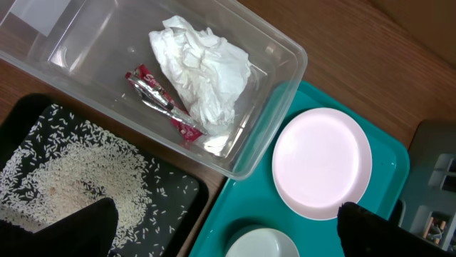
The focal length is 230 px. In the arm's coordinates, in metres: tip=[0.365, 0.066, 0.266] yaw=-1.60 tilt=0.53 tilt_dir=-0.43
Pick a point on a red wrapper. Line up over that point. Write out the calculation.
Red wrapper: at (190, 133)
Where the gripper would land: (194, 162)
Error right in the image ≈ 0.000 m
Error up in the image ≈ 0.034 m
Image right, in the arm's axes = (cos(yaw), sin(yaw)) = (cos(-1.60), sin(-1.60)) = (-0.029, -1.000)
Image up, in the arm's axes = (-sin(yaw), cos(yaw)) = (1.000, -0.029)
Move = error right × image right + error up × image up = 0.000 × (-0.029, -1.000) + 0.034 × (1.000, -0.029) = (0.034, -0.001) m
New position = tip + move = (0.365, 0.066) + (0.034, -0.001) = (0.399, 0.065) m
Distance to move = √(0.034² + (-0.001)²) = 0.034 m
Lined up before moving (within 0.02 m)? 0.034 ≥ 0.02, so no
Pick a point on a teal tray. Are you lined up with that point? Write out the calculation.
Teal tray: at (249, 204)
Where the gripper would land: (194, 162)
Error right in the image ≈ 0.098 m
Error up in the image ≈ -0.080 m
Image right, in the arm's axes = (cos(yaw), sin(yaw)) = (cos(-1.60), sin(-1.60)) = (-0.029, -1.000)
Image up, in the arm's axes = (-sin(yaw), cos(yaw)) = (1.000, -0.029)
Move = error right × image right + error up × image up = 0.098 × (-0.029, -1.000) + (-0.080) × (1.000, -0.029) = (-0.083, -0.096) m
New position = tip + move = (0.365, 0.066) + (-0.083, -0.096) = (0.282, -0.030) m
Distance to move = √((-0.083)² + (-0.096)²) = 0.127 m
Lined up (within 0.02 m)? 0.127 ≥ 0.02, so no
